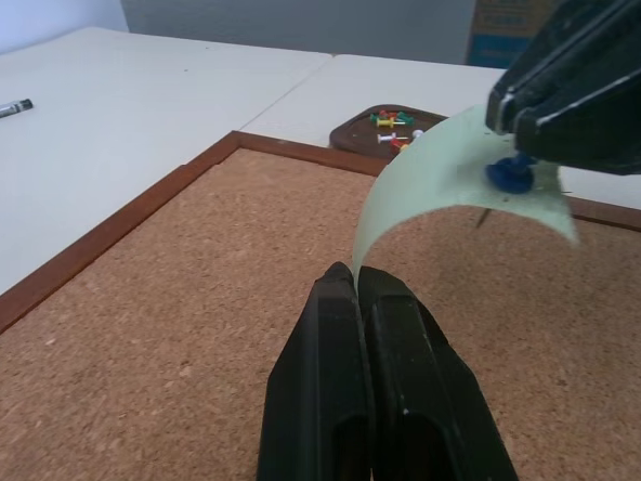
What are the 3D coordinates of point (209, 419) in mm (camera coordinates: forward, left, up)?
(139, 36, -59)

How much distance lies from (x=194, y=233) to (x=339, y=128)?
0.15 m

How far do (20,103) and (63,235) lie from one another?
0.773ft

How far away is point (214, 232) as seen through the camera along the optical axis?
219 mm

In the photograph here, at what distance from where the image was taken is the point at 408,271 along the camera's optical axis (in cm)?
19.4

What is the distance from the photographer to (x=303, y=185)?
254 mm

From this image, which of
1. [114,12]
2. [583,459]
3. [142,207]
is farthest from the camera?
[114,12]

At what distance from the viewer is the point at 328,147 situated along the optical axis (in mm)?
312

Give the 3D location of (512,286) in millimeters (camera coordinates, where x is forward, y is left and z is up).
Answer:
(185, -84, -20)

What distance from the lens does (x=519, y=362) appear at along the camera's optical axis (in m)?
0.15

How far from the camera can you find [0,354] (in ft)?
0.53

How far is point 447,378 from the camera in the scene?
0.06 m

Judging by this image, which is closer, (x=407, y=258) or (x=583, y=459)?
(x=583, y=459)

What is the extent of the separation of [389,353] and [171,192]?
21.4 cm

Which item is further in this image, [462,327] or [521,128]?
[462,327]

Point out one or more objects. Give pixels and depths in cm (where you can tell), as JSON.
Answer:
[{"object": "pale green note", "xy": [427, 182]}, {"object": "dark brown tray", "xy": [354, 132], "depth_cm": 31.1}, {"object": "speckled tan corkboard", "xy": [167, 352], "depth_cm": 16.0}, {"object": "blue-headed pushpin", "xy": [510, 176], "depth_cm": 7.7}]

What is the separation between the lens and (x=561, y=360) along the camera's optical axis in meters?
0.15

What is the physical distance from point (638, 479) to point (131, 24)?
843 millimetres
